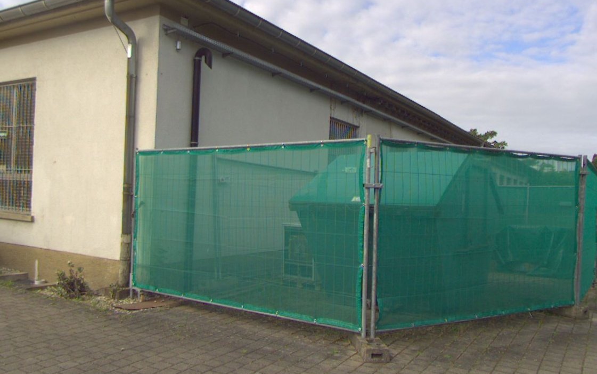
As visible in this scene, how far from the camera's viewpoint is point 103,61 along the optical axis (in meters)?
7.54

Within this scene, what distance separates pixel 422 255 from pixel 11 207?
22.9 ft

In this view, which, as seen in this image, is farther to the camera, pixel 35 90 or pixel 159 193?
pixel 35 90

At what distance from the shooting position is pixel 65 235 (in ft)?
25.7

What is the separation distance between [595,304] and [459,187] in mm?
3170

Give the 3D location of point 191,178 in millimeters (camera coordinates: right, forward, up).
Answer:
(-1314, 6354, 93)

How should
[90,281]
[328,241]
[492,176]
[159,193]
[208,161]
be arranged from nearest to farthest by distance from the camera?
[328,241], [492,176], [159,193], [90,281], [208,161]

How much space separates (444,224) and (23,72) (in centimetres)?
716

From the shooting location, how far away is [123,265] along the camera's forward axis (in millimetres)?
7083

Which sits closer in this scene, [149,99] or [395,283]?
[395,283]

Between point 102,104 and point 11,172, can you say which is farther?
point 11,172

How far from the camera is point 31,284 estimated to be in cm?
716

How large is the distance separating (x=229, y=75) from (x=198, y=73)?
80 centimetres

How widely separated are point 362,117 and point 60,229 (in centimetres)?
798

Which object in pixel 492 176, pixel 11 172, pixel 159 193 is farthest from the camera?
pixel 11 172

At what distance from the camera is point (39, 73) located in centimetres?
826

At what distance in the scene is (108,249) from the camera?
736cm

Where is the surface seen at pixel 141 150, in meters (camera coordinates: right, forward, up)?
(-2.15, 7.00, 0.48)

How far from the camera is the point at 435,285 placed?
5803mm

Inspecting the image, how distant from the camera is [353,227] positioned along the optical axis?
5.25 m

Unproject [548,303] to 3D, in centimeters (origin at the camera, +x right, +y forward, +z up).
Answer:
(326, 726, -148)

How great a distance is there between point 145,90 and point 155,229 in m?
1.84

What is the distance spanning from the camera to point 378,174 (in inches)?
210
